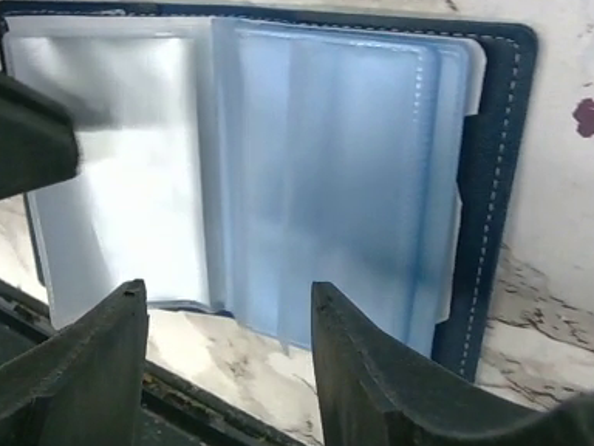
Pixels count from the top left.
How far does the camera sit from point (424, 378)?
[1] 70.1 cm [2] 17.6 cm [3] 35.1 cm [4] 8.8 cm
[4] 8.8 cm
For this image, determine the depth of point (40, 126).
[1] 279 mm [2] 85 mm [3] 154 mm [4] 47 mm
[3] 154 mm
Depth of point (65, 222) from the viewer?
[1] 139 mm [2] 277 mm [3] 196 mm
[3] 196 mm
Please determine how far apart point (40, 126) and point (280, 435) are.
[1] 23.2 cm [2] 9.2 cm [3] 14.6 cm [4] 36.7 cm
[3] 14.6 cm
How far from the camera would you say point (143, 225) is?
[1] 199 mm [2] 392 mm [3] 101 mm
[1] 199 mm
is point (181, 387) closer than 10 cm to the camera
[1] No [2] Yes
[1] No
